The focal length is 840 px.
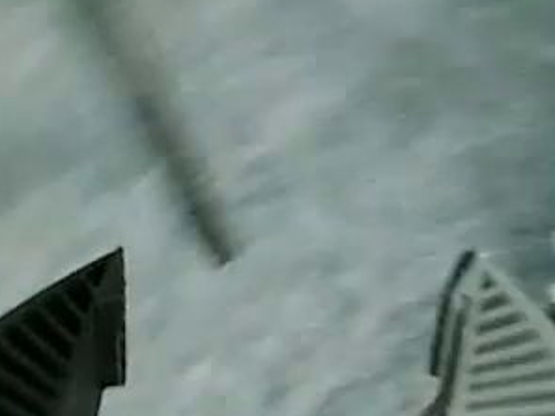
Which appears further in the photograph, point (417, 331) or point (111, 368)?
point (417, 331)

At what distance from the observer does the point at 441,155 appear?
0.635ft

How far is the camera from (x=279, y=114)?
0.188m

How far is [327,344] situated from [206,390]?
0.108ft

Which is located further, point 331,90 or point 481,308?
point 331,90

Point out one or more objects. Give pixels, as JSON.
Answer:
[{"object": "thin black cord", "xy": [124, 60]}]

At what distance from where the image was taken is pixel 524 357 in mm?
105

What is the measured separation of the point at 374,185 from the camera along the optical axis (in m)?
0.196

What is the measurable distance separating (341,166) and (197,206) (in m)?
0.034

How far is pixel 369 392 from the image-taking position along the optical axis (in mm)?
217

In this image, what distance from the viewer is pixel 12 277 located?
0.661 ft

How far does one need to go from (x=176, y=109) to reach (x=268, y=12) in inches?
1.16

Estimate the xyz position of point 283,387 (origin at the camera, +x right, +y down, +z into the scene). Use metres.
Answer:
(0.001, 0.044, 0.215)

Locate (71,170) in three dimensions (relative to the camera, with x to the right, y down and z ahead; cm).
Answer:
(-4.8, -0.9, 19.2)

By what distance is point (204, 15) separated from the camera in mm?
180

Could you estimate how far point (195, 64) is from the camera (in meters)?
0.184

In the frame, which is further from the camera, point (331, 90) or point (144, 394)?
point (144, 394)

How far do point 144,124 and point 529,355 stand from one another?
108mm
